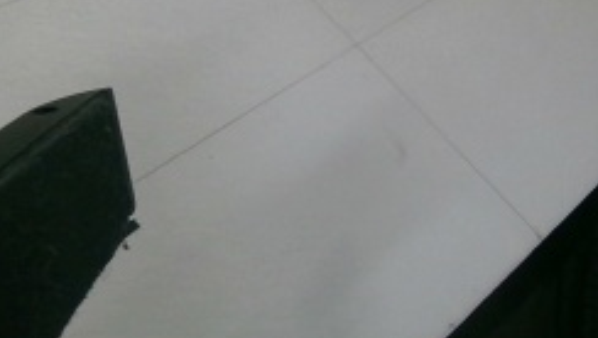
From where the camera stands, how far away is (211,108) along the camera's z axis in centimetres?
20.4

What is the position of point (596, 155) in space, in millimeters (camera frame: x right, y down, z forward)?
(125, -6, 211)

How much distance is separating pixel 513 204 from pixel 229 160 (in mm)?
108

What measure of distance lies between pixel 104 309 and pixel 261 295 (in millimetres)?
48

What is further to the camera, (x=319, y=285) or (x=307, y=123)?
(x=307, y=123)

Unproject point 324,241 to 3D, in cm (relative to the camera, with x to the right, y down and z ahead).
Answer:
(0.9, 2.5, 18.6)

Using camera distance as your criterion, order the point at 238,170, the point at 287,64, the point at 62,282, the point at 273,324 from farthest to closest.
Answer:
the point at 287,64 → the point at 238,170 → the point at 273,324 → the point at 62,282

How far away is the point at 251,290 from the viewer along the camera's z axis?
0.176 m

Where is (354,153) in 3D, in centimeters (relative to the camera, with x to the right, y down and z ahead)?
(2.1, -0.6, 20.1)

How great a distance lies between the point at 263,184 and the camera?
0.192m

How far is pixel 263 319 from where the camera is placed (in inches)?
6.81

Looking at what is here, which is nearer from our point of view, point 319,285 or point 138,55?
point 319,285

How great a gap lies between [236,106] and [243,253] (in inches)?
2.26

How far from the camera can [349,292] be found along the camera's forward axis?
179 mm

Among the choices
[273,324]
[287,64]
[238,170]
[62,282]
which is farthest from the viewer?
[287,64]

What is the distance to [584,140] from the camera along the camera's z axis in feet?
0.699

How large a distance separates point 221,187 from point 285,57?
0.202 ft

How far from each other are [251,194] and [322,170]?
2.7 centimetres

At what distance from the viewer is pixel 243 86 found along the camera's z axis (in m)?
0.209

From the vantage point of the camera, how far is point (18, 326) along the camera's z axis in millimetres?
70

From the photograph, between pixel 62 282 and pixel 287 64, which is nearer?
pixel 62 282

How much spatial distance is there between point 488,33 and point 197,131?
13.6cm

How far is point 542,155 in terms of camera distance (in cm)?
20.8
